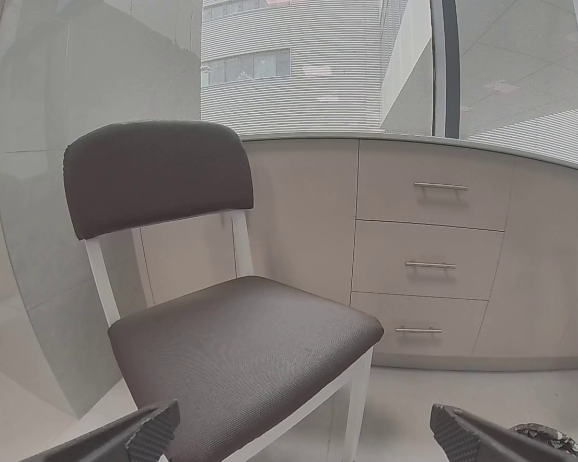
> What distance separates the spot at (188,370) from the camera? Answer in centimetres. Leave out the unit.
30.5
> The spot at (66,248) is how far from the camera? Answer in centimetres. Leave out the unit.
66.8
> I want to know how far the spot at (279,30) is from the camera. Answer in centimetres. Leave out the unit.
118.1
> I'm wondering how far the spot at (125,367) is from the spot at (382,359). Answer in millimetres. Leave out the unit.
857
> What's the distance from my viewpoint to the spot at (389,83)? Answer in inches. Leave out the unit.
44.0
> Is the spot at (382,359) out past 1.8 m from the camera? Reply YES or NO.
NO
